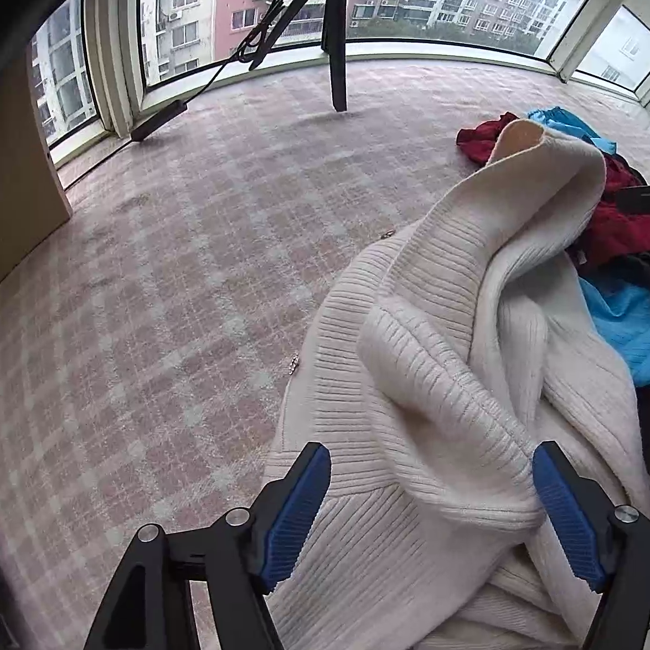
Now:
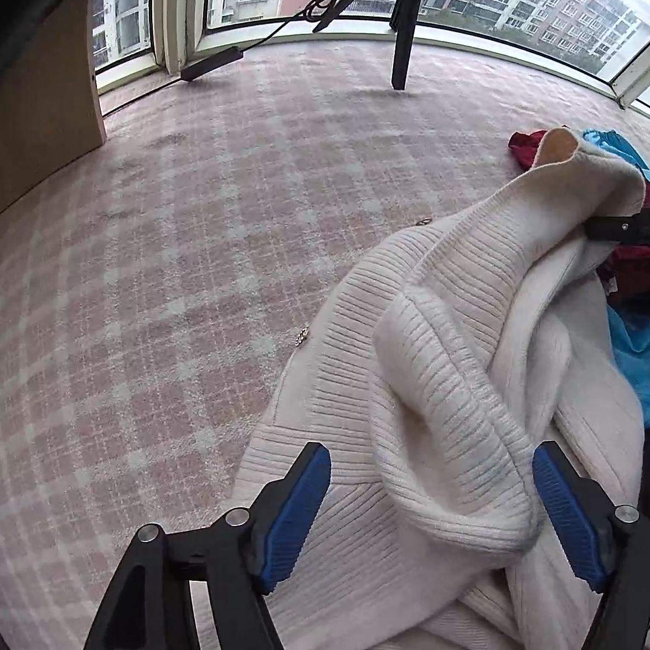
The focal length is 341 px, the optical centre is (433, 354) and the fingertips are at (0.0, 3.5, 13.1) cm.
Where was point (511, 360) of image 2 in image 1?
[488, 349]
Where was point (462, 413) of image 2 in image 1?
[448, 400]
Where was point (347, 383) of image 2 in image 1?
[344, 399]
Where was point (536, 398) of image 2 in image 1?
[521, 378]
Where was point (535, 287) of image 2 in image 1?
[501, 276]
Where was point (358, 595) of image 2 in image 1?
[394, 595]
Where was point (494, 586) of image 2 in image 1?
[519, 562]
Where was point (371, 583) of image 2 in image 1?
[404, 581]
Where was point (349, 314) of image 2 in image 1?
[333, 335]
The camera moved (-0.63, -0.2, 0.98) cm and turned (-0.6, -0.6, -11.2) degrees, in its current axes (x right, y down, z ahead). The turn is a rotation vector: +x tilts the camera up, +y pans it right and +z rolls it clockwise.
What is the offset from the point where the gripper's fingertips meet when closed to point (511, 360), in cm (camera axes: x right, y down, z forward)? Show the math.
Same point in image 1: (488, 349)
Lens distortion: small
Without the rotation = (488, 349) rotated by (0.6, 0.6, 11.2) degrees = (492, 357)
Shift in x = 492 − 511 = -19 px
Pixels from centre = 492 − 433 = 59 px
Depth = (focal length × move right − pixels from centre × move ahead) / shift = (341 × (-0.63) − 59 × 0.98) / (-19) = (-214.83 − 57.82) / (-19) = -272.65 / (-19) = 14.3 cm
Right of the camera = (x − centre x) × depth / focal length = (511 − 433) × 14.3 / 341 = 3.3 cm
Down from the camera = (y − centre y) × depth / focal length = (360 − 354) × 14.3 / 341 = 0.3 cm
From the fingertips = (right, down, depth) − fingertips = (3.3, 0.3, 14.3) − (0.0, 3.5, 13.1) = (3.3, -3.2, 1.2) cm
Is that point where the fingertips would close? no
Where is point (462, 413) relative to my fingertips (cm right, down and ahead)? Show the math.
Same point in image 1: (448, 400)
Lens distortion: small
Without the rotation = (448, 400) rotated by (0.6, 0.6, 11.2) degrees = (443, 399)
Shift in x = 443 − 462 = -19 px
Pixels from centre = 443 − 433 = 10 px
Depth = (focal length × move right − pixels from centre × move ahead) / shift = (341 × (-0.63) − 10 × 0.98) / (-19) = (-214.83 − 9.8) / (-19) = -224.63 / (-19) = 11.8 cm
Right of the camera = (x − centre x) × depth / focal length = (462 − 433) × 11.8 / 341 = 1.0 cm
Down from the camera = (y − centre y) × depth / focal length = (413 − 354) × 11.8 / 341 = 2.0 cm
From the fingertips = (right, down, depth) − fingertips = (1.0, 2.0, 11.8) − (0.0, 3.5, 13.1) = (1.0, -1.5, -1.3) cm
Is that point where the fingertips would close? maybe
